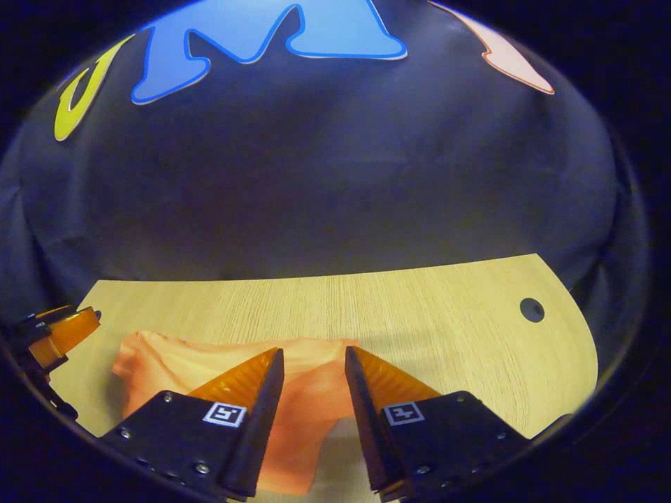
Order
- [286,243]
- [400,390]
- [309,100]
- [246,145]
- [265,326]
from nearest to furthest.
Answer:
[400,390] < [309,100] < [246,145] < [265,326] < [286,243]

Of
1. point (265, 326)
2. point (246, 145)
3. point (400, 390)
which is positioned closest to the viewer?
point (400, 390)

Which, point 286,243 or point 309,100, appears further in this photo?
point 286,243

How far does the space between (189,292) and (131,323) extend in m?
0.143

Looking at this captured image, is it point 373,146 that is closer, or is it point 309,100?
point 309,100

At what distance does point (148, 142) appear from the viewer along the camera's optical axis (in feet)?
0.626

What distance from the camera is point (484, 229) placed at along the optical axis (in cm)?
30.8

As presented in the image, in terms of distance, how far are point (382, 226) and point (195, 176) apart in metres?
0.267

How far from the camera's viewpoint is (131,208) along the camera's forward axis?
252 millimetres

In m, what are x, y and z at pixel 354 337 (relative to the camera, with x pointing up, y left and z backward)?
(-0.117, -0.024, -0.253)

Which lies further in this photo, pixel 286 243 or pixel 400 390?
pixel 286 243

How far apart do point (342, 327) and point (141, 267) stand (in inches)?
17.05

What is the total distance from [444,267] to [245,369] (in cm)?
34.7

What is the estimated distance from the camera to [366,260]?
0.342m

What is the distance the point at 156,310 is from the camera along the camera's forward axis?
289 millimetres

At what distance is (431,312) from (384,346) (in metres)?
0.087

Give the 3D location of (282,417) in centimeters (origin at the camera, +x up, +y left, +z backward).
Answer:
(-19.1, 4.9, -16.3)

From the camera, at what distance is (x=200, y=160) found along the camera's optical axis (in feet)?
0.741

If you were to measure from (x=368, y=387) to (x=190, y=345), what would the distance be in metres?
0.271

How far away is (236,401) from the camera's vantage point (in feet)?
0.227

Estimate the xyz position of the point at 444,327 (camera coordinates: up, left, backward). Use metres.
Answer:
(-0.109, -0.142, -0.248)

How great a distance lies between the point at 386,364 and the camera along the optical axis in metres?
0.115

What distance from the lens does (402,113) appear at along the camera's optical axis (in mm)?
204
